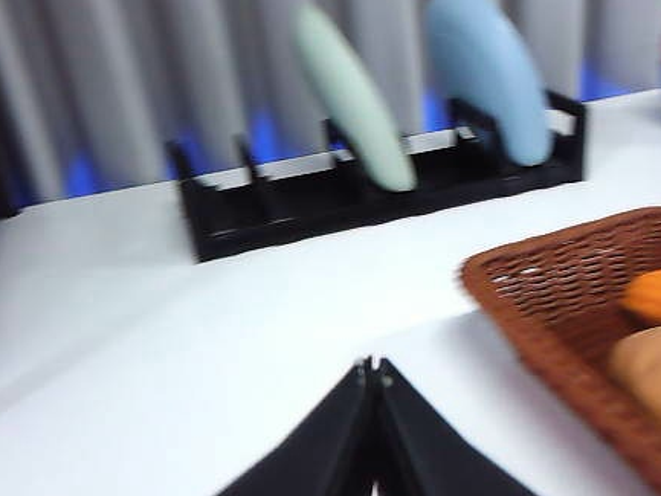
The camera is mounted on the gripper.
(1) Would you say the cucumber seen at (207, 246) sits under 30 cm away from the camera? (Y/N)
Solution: I can't spot any cucumber.
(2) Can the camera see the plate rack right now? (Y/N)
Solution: Y
